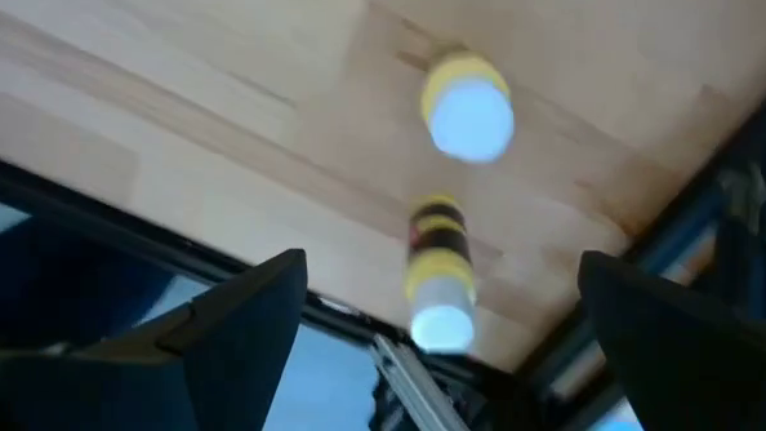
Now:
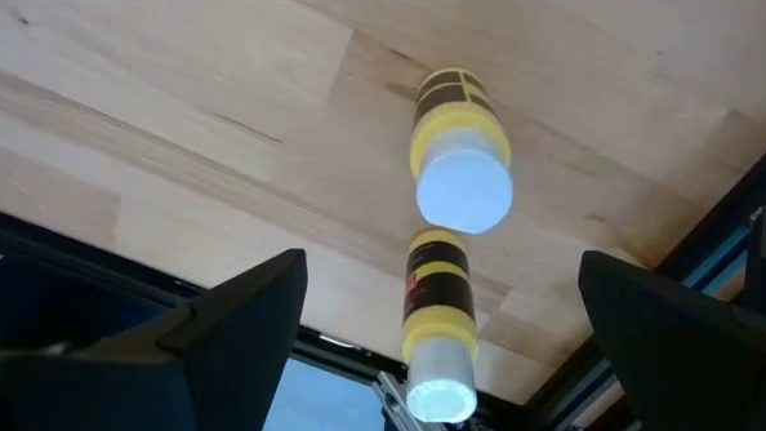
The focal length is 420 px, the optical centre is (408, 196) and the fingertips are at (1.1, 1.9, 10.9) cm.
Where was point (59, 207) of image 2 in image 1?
[79, 164]
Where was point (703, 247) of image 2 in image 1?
[680, 214]
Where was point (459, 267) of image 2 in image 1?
[459, 225]
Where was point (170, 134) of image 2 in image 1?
[190, 93]
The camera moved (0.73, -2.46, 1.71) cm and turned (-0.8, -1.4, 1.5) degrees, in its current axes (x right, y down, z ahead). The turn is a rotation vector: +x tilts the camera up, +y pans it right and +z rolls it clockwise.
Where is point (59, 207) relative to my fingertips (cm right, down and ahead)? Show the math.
Same point in image 1: (79, 164)
Lens distortion: small
With the camera's turn undone = (79, 164) rotated by (0.8, 1.4, -1.5) degrees = (94, 167)
Parallax in y = 167 − 207 = -40 px
Pixels from centre = 167 − 196 = -29 px
Depth = (focal length × move down − pixels from centre × move ahead) / parallax = (420 × (-2.46) − (-29) × 1.71) / (-40) = (-1033.2 − (-49.59)) / (-40) = -983.61 / (-40) = 24.6 cm
Right of the camera ≈ -20.7 cm
Down from the camera ≈ 0.6 cm
From the fingertips = (right, down, depth) − fingertips = (-20.7, 0.6, 24.6) − (1.1, 1.9, 10.9) = (-21.8, -1.3, 13.7) cm
Between the fingers? no
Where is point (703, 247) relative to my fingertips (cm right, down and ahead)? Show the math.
Same point in image 1: (680, 214)
Lens distortion: small
With the camera's turn undone = (680, 214) rotated by (0.8, 1.4, -1.5) degrees = (695, 201)
Parallax in y = 201 − 247 = -46 px
Pixels from centre = 201 − 196 = 5 px
Depth = (focal length × move down − pixels from centre × move ahead) / parallax = (420 × (-2.46) − 5 × 1.71) / (-46) = (-1033.2 − 8.55) / (-46) = -1041.75 / (-46) = 22.6 cm
Right of the camera ≈ 16.1 cm
Down from the camera ≈ 2.7 cm
From the fingertips = (right, down, depth) − fingertips = (16.1, 2.7, 22.6) − (1.1, 1.9, 10.9) = (15.0, 0.8, 11.7) cm
Between the fingers? no
